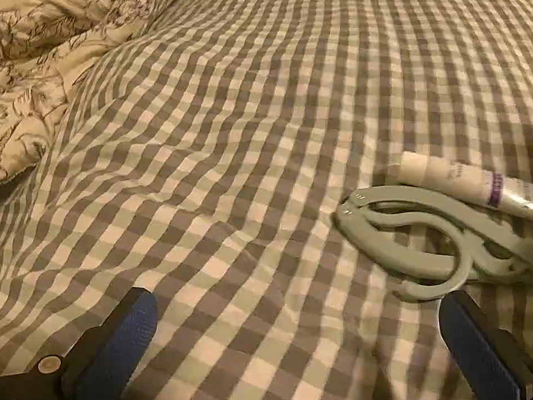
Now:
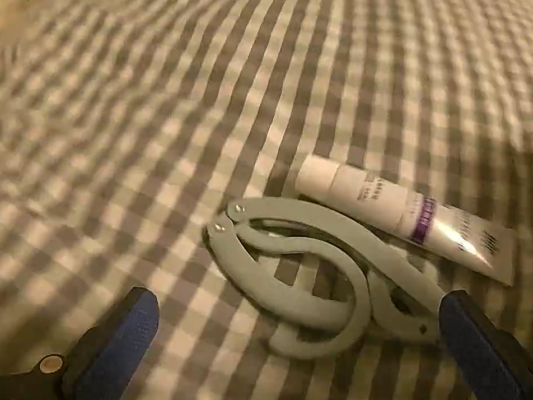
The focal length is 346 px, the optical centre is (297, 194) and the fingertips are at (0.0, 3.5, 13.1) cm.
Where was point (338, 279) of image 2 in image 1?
[441, 240]
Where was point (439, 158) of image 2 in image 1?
[496, 145]
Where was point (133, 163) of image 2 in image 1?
[263, 172]
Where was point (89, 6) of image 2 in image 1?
[176, 50]
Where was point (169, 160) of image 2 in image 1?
[293, 167]
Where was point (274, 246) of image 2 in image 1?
[391, 221]
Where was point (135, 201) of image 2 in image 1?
[274, 199]
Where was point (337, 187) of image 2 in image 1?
[430, 172]
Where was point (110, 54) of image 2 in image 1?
[210, 90]
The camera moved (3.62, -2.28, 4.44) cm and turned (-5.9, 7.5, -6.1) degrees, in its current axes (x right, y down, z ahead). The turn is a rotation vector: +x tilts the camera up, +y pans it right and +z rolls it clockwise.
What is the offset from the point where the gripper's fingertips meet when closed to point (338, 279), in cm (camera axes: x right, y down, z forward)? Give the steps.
Match in image 1: (441, 240)
Lens distortion: small
Without the rotation = (441, 240) rotated by (5.9, -7.5, 6.1) degrees = (386, 215)
Disparity in y = 215 - 279 = -64 px
Pixels from centre = 215 - 194 = 21 px
Depth = (focal length × move down - pixels from centre × move ahead) / disparity = (346 × (-2.28) - 21 × 4.44) / (-64) = (-788.88 - 93.24) / (-64) = -882.12 / (-64) = 13.8 cm
Right of the camera = (x - centre x) × depth / focal length = (338 - 297) × 13.8 / 346 = 1.6 cm
Down from the camera = (y - centre y) × depth / focal length = (279 - 194) × 13.8 / 346 = 3.4 cm
From the fingertips = (right, down, depth) - fingertips = (1.6, 3.4, 13.8) - (0.0, 3.5, 13.1) = (1.6, -0.1, 0.7) cm
Is that point where the fingertips would close? maybe
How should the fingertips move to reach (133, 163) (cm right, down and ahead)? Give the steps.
Match in image 1: (263, 172)
Lens distortion: too large to triangulate
Depth by eye ≈ 15.8 cm
Right of the camera ≈ -8.1 cm
Down from the camera ≈ -1.5 cm
From the fingertips = (right, down, depth) - fingertips = (-8.1, -1.5, 15.8) - (0.0, 3.5, 13.1) = (-8.1, -5.0, 2.7) cm
Is that point where the fingertips would close? no
